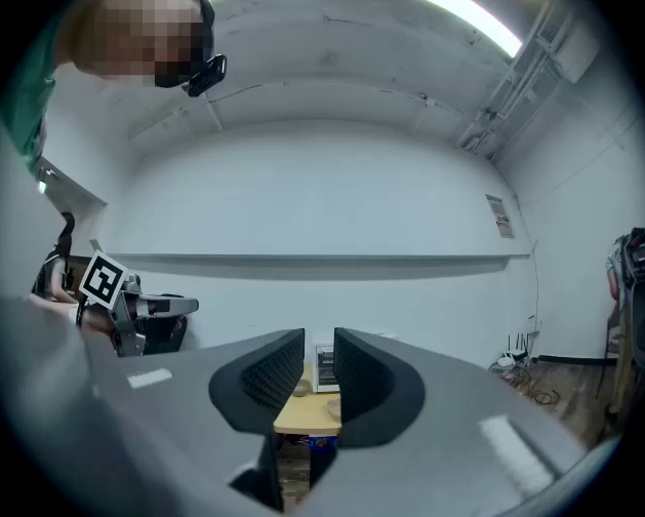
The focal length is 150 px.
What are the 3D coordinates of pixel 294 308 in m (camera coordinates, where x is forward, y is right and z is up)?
(1.163, -0.215, -0.387)

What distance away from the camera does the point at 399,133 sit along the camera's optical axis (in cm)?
135.6

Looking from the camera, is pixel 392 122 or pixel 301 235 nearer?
pixel 301 235

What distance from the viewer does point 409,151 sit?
1.29 metres

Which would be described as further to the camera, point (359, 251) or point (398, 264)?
point (398, 264)

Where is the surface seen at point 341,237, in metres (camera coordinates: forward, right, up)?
(1.102, 0.140, 0.152)

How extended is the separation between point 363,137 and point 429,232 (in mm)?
1125

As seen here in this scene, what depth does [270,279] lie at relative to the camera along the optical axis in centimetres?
122.0

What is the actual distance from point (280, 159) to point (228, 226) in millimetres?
733

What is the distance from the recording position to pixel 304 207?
1135mm

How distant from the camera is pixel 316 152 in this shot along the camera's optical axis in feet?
4.04

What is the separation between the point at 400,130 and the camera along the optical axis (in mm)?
1374

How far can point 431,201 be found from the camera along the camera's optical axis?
1.18 meters

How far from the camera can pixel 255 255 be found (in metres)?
1.11

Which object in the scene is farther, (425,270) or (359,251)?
(425,270)

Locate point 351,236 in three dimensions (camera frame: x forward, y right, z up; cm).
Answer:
(110.4, 20.8, 16.0)

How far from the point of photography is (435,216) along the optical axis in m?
1.15

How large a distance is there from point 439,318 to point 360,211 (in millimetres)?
1176

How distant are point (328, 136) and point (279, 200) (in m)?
0.85

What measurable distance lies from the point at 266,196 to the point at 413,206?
122.3 centimetres

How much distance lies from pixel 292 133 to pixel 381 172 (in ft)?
3.13
